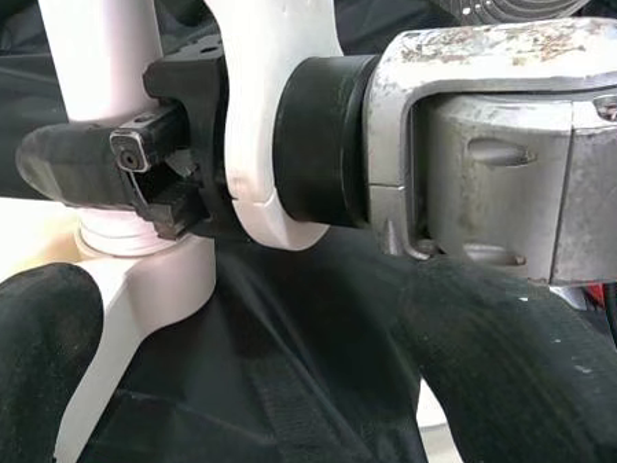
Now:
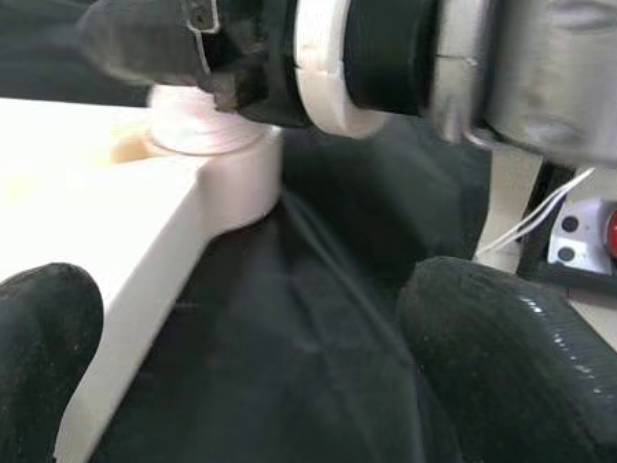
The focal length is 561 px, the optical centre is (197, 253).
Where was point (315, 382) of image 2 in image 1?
out of view
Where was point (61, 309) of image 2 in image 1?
on the gripper
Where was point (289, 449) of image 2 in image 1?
out of view
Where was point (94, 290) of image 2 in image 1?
on the gripper
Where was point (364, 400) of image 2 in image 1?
out of view
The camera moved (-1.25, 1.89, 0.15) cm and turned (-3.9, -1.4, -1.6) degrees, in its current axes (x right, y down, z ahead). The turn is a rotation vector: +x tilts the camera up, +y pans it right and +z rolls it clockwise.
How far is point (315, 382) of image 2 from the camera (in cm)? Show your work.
In image 1: out of view, so can't triangulate
Depth ≈ 19.2 cm
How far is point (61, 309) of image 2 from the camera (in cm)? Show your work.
In image 1: it moves with the camera, so can't triangulate
Depth ≈ 8.3 cm
